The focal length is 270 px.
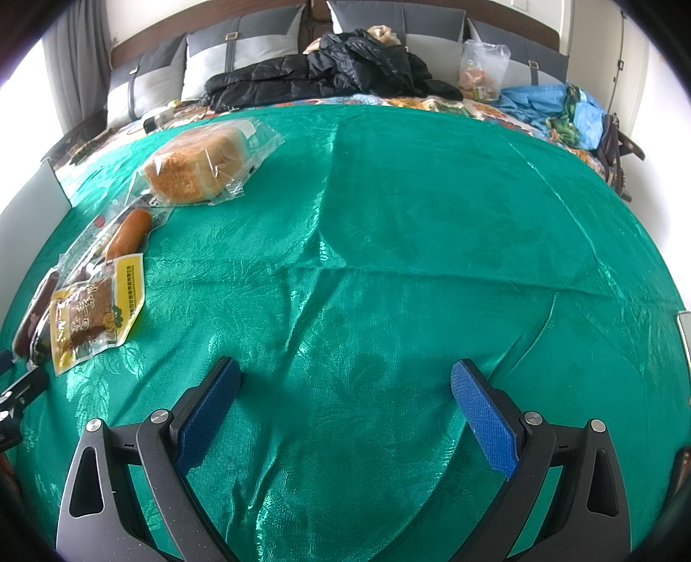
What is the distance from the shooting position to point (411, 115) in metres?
0.32

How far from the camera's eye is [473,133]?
29.2cm

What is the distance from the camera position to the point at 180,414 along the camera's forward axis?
66 mm

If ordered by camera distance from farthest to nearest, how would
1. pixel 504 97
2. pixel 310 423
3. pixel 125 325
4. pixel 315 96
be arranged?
1. pixel 504 97
2. pixel 315 96
3. pixel 125 325
4. pixel 310 423

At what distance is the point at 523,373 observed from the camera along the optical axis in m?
0.10

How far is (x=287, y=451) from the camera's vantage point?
0.297 ft

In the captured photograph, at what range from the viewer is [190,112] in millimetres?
681

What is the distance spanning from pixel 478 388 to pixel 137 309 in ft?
0.61

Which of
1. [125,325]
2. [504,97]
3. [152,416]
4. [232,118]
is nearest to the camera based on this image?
[152,416]

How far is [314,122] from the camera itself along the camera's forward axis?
0.957 ft

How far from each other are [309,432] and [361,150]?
0.777 ft

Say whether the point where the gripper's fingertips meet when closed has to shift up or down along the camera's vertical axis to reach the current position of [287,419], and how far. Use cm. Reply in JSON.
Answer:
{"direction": "down", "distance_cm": 1.9}

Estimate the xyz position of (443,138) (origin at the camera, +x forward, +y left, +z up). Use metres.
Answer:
(0.268, -0.121, 0.176)

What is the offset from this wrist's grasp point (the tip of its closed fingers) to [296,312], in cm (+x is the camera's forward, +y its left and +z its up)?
(0.0, 2.4, 2.3)

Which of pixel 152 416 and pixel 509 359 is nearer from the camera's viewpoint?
pixel 152 416

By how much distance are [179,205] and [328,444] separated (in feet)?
0.70

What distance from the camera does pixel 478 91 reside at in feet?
2.34

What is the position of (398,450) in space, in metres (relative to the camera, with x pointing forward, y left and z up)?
(0.090, -0.022, -0.066)

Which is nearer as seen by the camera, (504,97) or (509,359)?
(509,359)

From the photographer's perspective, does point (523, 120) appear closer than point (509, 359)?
No

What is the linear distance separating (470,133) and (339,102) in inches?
17.39

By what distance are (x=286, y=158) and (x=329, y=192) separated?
3.00 inches

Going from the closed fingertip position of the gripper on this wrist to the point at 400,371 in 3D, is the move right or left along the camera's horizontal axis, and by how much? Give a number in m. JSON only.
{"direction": "right", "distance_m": 0.024}

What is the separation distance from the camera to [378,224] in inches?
6.60

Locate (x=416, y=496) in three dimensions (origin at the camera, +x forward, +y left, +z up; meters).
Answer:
(0.078, -0.029, -0.083)

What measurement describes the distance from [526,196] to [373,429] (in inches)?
9.49

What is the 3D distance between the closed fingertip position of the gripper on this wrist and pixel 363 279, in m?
0.04
